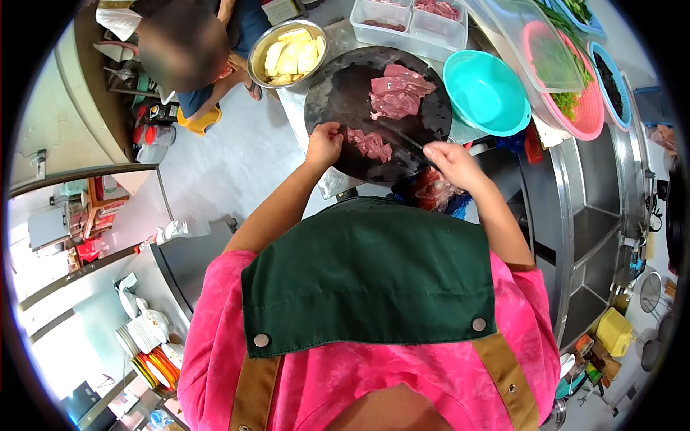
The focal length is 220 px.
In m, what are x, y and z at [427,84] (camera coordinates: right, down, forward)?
(0.180, -0.303, 0.407)

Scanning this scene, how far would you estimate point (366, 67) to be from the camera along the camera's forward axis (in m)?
0.441

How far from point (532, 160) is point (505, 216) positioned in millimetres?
437

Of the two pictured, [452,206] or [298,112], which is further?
[452,206]

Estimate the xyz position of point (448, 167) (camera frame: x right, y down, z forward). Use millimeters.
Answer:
(165, -84, 328)

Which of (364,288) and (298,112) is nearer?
(364,288)

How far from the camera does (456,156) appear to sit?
32.0 centimetres

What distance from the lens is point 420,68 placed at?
0.420 meters

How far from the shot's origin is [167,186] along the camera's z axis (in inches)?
58.46

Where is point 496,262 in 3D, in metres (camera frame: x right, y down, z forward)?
(0.159, 0.046, 0.194)

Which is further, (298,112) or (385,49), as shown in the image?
(298,112)

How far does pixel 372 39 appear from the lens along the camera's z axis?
0.458m

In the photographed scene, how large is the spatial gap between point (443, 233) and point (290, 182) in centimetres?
26.7

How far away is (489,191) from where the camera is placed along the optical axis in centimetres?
30.2

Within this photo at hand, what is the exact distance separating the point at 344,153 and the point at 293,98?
8.70 inches

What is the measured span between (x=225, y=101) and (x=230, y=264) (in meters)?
1.527

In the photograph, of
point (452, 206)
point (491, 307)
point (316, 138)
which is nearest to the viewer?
point (491, 307)

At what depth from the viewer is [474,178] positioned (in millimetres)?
311

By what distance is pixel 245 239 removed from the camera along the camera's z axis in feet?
1.019

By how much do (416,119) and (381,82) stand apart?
115 mm

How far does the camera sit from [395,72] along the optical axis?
422mm

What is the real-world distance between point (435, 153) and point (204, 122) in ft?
5.364

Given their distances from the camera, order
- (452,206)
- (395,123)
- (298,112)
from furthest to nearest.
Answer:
1. (452,206)
2. (298,112)
3. (395,123)
